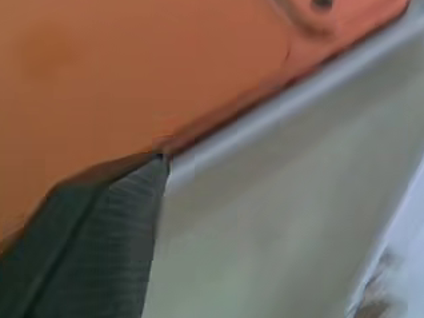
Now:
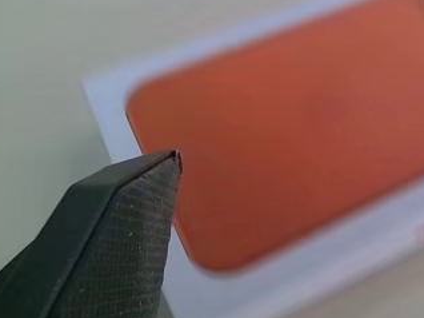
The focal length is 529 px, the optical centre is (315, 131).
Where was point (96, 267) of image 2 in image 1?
on the gripper
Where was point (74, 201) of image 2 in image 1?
on the gripper
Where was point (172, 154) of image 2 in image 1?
on the gripper
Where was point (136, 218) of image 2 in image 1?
on the gripper
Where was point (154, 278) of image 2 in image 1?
on the gripper
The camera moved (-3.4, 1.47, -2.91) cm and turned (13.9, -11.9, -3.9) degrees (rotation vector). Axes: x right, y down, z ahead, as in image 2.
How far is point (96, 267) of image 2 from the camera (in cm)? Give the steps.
Same point in image 1: it moves with the camera, so can't triangulate
Depth ≈ 6.5 cm
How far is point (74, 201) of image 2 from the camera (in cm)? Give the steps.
Same point in image 1: it moves with the camera, so can't triangulate
Depth ≈ 7.2 cm
